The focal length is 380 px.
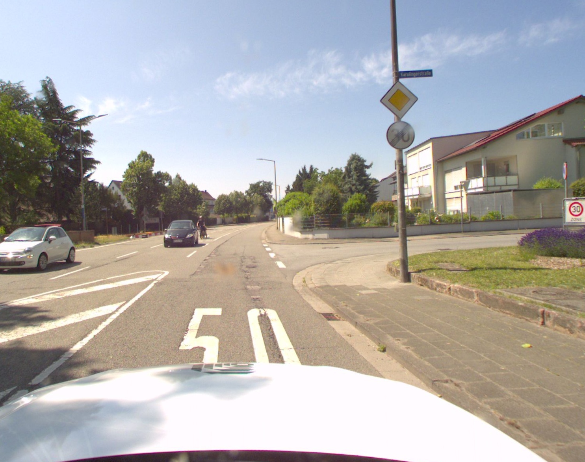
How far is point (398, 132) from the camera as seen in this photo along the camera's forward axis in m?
8.59

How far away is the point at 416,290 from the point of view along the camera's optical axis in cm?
780

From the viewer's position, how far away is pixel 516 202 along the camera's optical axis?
27.6 meters

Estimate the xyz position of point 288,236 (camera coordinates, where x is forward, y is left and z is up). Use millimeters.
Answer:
(29355, 506, -375)

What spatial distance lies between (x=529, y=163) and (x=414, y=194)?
464 inches

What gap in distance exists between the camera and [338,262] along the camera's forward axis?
1250 cm

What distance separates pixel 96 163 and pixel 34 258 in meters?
38.0

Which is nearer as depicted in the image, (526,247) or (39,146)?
(526,247)

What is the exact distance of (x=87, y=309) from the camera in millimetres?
6122

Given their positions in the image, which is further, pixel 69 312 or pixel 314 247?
pixel 314 247

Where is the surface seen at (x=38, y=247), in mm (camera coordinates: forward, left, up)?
(11529, 8587, -571)

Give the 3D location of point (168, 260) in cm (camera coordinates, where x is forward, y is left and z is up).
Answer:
(1437, 493, -114)

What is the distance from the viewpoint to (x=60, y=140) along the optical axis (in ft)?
132

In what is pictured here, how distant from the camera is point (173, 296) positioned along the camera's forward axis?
7632 mm

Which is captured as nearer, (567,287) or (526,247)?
(567,287)

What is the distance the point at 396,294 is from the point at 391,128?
3.43 m

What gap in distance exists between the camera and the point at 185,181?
60.9 m

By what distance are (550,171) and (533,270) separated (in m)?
33.9

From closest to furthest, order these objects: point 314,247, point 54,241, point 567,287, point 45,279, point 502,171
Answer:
1. point 567,287
2. point 45,279
3. point 54,241
4. point 314,247
5. point 502,171

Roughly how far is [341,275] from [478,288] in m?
3.62

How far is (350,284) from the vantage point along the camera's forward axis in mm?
8734

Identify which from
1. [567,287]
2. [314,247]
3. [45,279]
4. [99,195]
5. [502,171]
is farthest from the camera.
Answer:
[99,195]

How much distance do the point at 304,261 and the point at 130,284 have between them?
6404 mm
